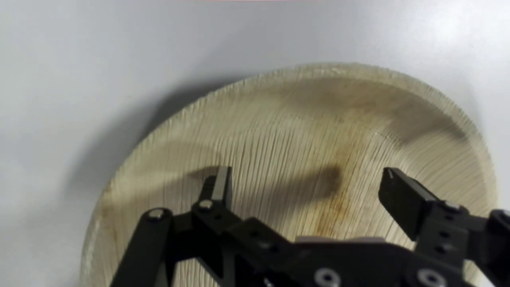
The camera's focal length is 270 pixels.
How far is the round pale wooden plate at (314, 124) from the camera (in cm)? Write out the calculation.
Real size ≈ 22.1 cm
Edge pixels: (105, 188), (482, 140)
Size in the image = sqrt((482 - 105)^2 + (188 - 140)^2) = 380 px
Distance = focal length * real size / size in the image = 270 * 22.1 / 380 = 15.7 cm
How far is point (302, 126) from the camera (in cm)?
15.6
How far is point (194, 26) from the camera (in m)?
0.140
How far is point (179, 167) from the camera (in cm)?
14.7
